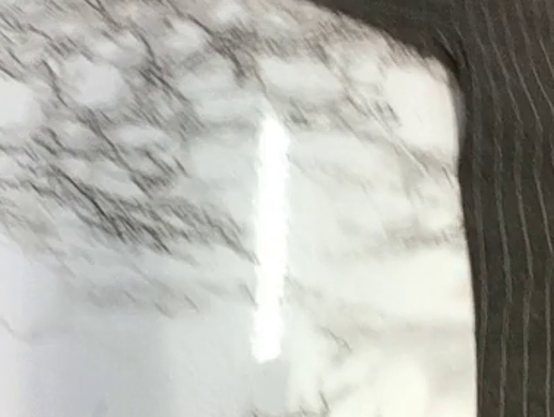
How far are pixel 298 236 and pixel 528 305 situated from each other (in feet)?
0.369

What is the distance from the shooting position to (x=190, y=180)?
0.201 m

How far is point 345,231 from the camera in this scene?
207 millimetres

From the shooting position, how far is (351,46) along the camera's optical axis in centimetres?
22.6

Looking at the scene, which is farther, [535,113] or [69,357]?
[535,113]

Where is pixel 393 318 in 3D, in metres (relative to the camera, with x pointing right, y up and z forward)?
(0.049, -0.047, 0.202)

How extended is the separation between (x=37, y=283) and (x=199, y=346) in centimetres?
7.1

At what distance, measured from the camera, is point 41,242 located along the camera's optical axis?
18.6cm

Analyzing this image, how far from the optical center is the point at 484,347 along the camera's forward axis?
0.204 m

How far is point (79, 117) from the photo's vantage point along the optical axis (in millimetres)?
198

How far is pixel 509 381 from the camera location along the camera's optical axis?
0.657 ft

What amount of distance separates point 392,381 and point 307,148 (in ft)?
0.348

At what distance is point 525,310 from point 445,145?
87 millimetres

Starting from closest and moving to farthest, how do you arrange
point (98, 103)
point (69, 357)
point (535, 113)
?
point (69, 357), point (98, 103), point (535, 113)

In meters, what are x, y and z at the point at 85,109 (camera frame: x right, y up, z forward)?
(-0.083, 0.043, 0.200)

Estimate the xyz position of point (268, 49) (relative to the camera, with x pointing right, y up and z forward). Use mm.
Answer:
(-5, 73, 218)

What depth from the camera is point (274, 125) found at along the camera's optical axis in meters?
0.211

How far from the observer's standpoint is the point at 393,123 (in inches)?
8.68

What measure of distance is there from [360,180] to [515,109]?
0.089 meters

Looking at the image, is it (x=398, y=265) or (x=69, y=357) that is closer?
(x=69, y=357)

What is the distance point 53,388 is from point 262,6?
191mm

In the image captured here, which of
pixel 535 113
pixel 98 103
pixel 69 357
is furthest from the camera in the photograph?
pixel 535 113
